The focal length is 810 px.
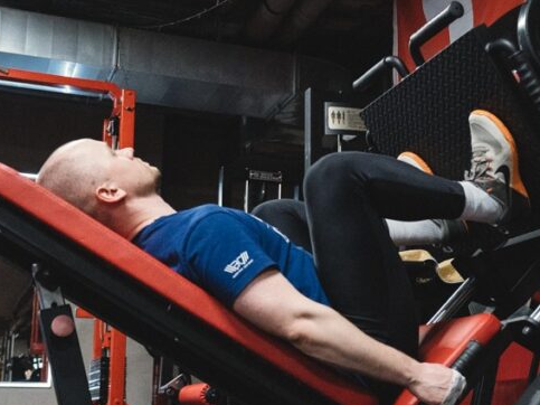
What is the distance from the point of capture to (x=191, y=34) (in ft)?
21.3

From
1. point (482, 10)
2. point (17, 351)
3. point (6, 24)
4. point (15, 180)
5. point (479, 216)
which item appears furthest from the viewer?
point (17, 351)

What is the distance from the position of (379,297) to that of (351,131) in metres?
2.65

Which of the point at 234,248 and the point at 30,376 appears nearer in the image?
the point at 234,248

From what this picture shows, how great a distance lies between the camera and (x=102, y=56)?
19.1 ft

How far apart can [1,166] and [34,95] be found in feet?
18.3

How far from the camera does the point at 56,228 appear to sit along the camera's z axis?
4.79 ft

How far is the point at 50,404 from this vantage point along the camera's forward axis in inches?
236

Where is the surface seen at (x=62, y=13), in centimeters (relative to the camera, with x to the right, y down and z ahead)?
(-156, -142, 640)

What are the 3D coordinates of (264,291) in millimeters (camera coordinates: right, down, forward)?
(-9, 162, 1483)

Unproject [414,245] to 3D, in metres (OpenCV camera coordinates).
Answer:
(0.35, 0.11, 1.97)

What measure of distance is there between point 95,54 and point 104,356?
6.90 feet

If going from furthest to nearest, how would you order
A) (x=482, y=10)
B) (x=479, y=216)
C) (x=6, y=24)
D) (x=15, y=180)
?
1. (x=6, y=24)
2. (x=482, y=10)
3. (x=479, y=216)
4. (x=15, y=180)

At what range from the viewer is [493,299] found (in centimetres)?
208

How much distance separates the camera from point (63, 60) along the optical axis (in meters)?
5.76

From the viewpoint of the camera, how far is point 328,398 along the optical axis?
157 cm

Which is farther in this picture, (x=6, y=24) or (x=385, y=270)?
(x=6, y=24)

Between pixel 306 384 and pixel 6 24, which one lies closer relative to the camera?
pixel 306 384

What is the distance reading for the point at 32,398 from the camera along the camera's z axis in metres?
5.98

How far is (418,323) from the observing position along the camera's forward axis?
68.1 inches

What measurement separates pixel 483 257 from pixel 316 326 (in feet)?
2.28

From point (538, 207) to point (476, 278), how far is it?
0.94ft

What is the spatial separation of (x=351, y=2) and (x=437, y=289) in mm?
3950
